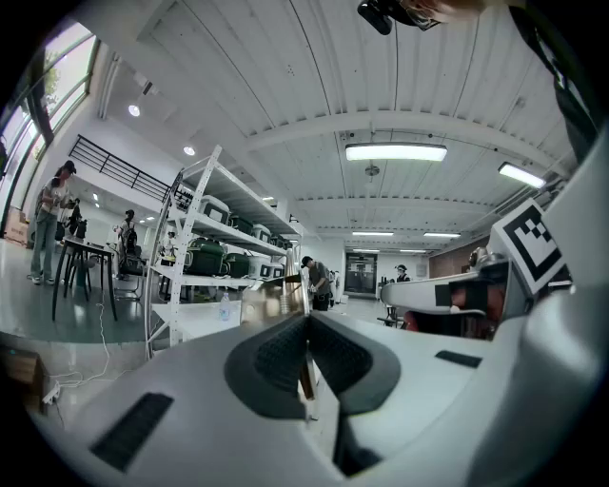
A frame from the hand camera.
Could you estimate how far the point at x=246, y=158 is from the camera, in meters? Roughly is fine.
about 1.81 m

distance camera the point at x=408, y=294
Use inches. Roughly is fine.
about 4 in

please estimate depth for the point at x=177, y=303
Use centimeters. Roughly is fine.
about 66 cm

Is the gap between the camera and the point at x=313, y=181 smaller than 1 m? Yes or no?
no

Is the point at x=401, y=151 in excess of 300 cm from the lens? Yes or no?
no

